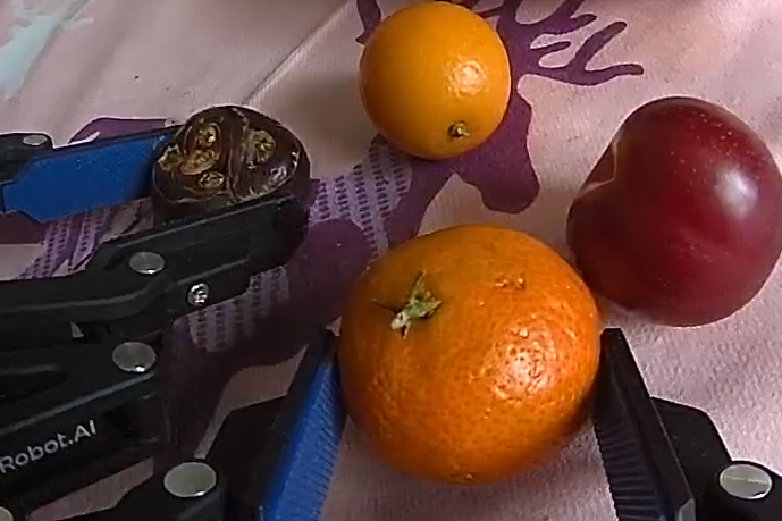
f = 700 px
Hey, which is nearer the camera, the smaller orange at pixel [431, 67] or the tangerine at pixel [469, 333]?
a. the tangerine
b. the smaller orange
a
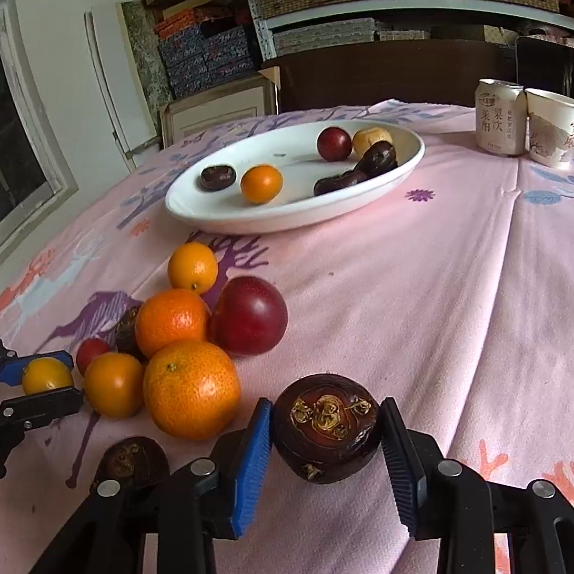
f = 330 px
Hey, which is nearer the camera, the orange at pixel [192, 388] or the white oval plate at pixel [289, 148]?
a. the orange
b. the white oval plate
a
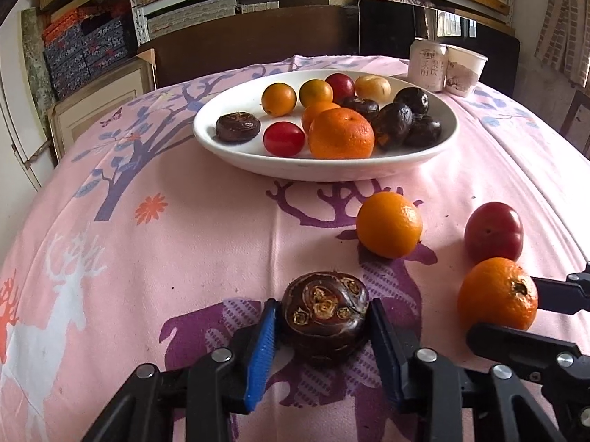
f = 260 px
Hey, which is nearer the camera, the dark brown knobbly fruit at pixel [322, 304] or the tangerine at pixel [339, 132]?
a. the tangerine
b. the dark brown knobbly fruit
b
